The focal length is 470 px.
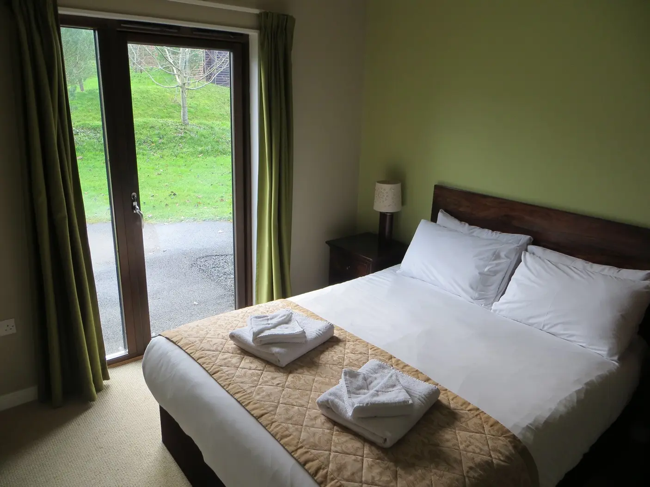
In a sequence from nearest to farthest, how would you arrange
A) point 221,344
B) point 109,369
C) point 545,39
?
point 221,344, point 545,39, point 109,369

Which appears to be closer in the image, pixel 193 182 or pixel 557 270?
pixel 557 270

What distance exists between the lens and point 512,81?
8.95ft

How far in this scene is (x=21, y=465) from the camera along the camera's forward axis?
7.32 ft

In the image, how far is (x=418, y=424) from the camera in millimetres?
1657

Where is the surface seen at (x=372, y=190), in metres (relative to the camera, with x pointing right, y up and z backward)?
(0.38, 0.43, -3.75)

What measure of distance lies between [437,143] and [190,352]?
2128 mm

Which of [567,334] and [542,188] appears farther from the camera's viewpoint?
[542,188]

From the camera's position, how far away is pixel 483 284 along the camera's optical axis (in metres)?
2.67

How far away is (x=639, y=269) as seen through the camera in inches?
91.4

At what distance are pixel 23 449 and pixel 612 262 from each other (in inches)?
123

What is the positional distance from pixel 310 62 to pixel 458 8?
103 cm

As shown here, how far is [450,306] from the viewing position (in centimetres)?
260

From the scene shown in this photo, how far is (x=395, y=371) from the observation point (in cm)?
185

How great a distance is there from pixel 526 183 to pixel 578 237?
1.40ft

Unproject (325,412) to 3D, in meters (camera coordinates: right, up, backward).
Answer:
(0.00, -0.61, -1.67)

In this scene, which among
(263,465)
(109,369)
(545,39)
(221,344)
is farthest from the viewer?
(109,369)

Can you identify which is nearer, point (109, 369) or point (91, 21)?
point (91, 21)

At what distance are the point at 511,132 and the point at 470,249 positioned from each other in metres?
0.74

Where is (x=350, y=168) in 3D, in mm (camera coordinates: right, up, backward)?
(207, 607, -3770)

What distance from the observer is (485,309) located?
2.61m

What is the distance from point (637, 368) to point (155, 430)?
2.43 meters

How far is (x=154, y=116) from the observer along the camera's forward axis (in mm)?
2859
